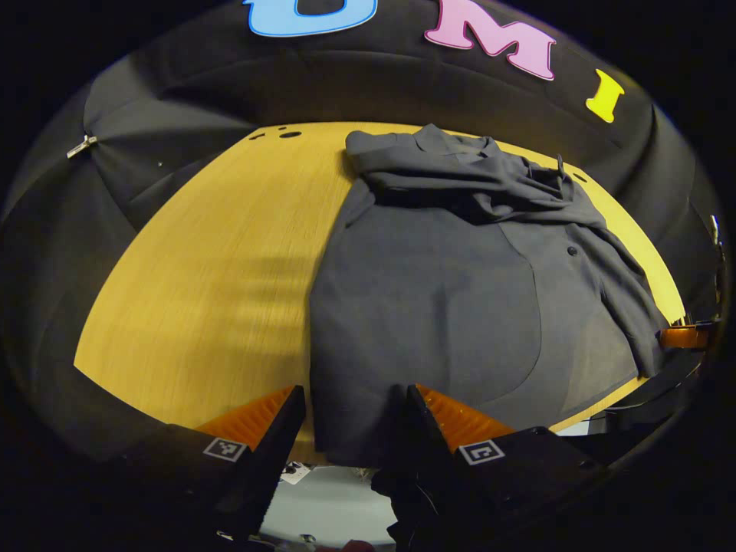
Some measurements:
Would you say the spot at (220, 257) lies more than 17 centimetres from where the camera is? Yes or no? Yes
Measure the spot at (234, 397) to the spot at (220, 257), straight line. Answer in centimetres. Approx. 16.0 centimetres
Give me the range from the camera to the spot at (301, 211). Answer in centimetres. Approx. 27.4 centimetres
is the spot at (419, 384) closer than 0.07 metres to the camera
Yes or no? No
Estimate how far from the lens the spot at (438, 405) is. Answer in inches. Approx. 4.4 inches
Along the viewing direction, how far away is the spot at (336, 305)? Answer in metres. Approx. 0.188 metres
